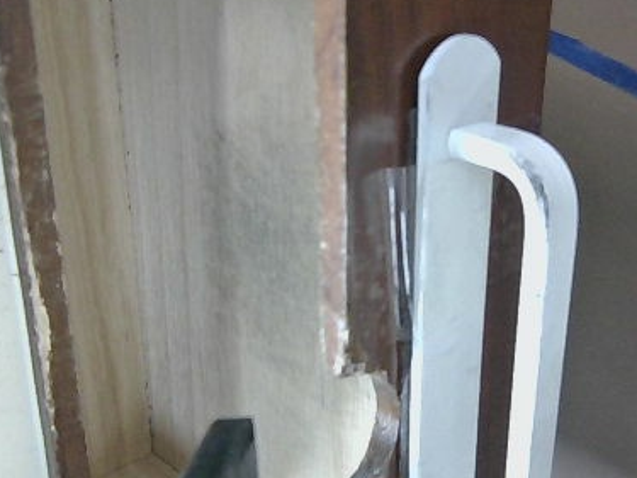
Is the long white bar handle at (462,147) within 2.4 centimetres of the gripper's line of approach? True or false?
False.
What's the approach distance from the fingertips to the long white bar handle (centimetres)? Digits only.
3.8
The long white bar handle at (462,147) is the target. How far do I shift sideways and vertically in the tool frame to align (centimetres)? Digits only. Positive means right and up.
(-0.6, 5.2)
